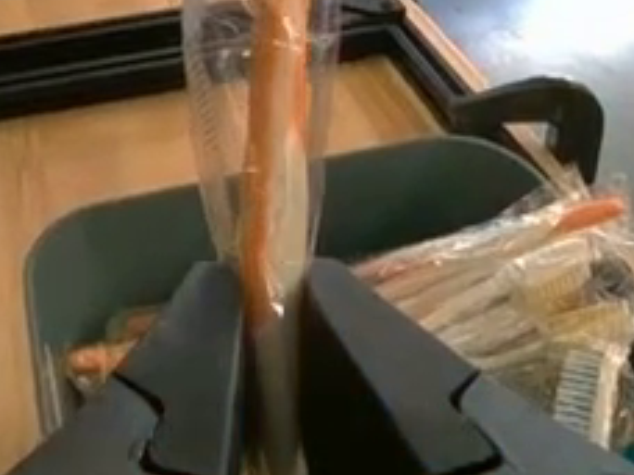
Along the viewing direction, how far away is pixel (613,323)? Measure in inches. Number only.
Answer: 12.0
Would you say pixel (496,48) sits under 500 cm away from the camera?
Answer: yes
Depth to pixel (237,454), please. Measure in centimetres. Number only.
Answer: 7.0
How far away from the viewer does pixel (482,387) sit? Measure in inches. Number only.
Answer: 3.0
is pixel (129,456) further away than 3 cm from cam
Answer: yes
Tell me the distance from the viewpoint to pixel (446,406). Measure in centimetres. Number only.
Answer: 7.2
